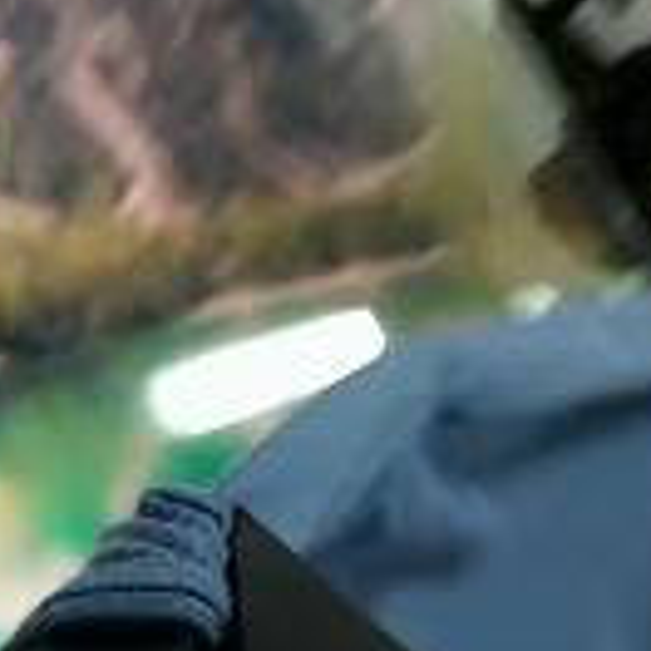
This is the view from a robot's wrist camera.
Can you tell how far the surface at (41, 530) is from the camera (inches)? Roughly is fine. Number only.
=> 22
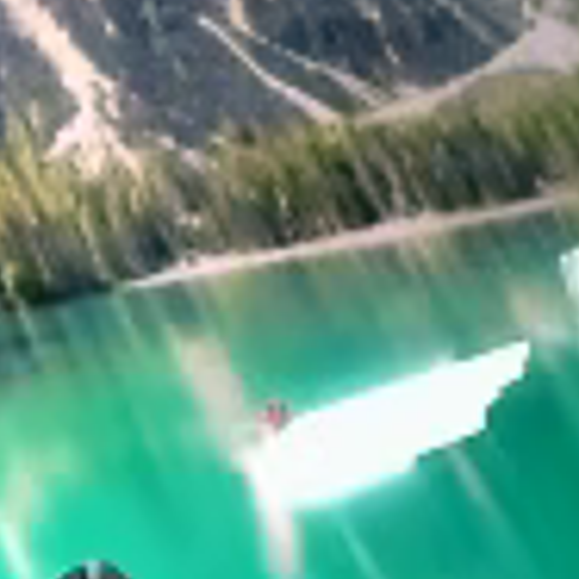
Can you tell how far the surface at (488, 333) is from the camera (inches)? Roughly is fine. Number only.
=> 39
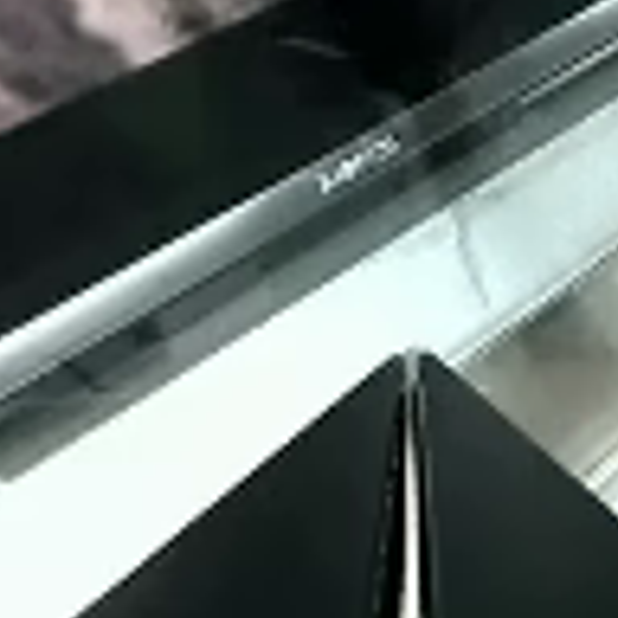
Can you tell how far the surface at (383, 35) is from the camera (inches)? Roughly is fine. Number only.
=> 17
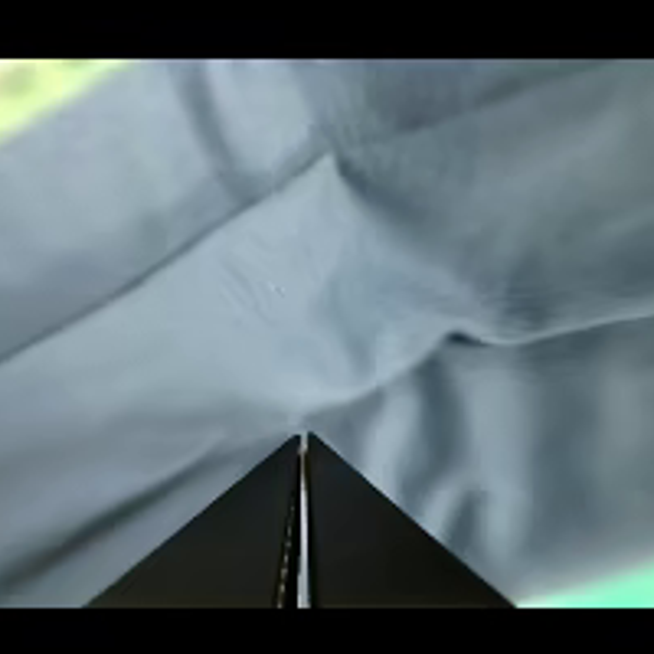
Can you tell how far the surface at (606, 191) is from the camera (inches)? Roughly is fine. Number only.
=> 11
